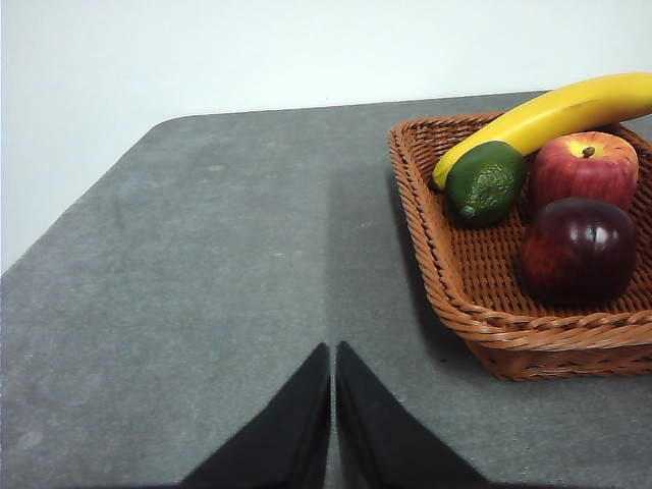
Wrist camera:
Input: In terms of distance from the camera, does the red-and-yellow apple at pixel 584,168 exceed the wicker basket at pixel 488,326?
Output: Yep
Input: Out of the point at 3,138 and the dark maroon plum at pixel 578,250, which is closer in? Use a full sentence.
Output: Of the dark maroon plum at pixel 578,250 and the point at 3,138, the one nearer the lens is the dark maroon plum at pixel 578,250.
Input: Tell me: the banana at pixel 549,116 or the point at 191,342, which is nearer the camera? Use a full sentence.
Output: Of the banana at pixel 549,116 and the point at 191,342, nearest the camera position is the point at 191,342.
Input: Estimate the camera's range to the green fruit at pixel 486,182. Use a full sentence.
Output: The green fruit at pixel 486,182 is at a depth of 338 millimetres.
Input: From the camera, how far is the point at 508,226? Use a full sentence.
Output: The point at 508,226 lies at roughly 364 millimetres from the camera.
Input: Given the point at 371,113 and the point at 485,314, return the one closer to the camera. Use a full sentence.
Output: The point at 371,113 and the point at 485,314 differ in depth, and the closer of them is the point at 485,314.
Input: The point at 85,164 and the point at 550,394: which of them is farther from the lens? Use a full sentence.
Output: When the point at 85,164 and the point at 550,394 are compared by camera distance, the farther is the point at 85,164.
